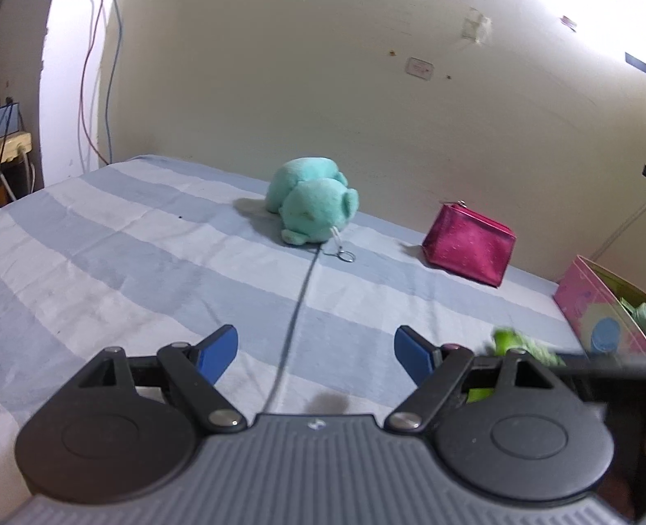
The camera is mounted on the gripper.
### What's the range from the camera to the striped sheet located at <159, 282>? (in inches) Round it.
8

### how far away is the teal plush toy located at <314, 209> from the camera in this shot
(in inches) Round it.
11

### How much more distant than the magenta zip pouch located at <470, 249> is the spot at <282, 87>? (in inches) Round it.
2

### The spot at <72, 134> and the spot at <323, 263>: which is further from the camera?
spot at <72, 134>

